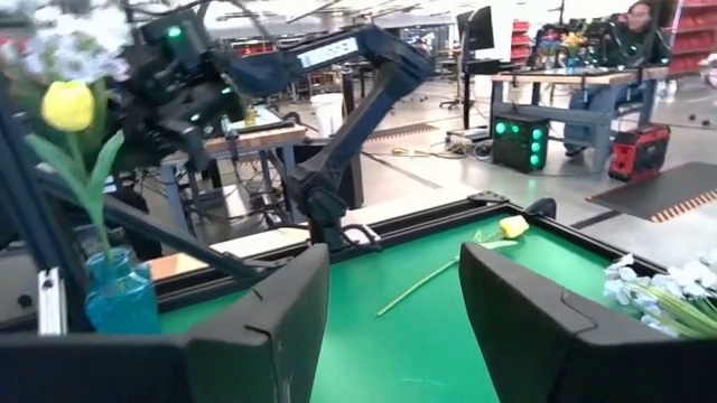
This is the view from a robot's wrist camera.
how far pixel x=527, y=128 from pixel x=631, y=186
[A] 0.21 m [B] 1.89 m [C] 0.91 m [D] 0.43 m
C
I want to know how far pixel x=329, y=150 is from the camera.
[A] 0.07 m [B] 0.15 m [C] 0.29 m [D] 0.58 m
D
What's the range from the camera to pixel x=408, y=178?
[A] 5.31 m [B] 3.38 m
B
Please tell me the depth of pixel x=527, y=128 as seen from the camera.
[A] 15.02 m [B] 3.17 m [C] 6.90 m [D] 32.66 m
B
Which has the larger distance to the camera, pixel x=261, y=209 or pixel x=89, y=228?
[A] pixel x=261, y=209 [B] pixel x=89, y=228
A
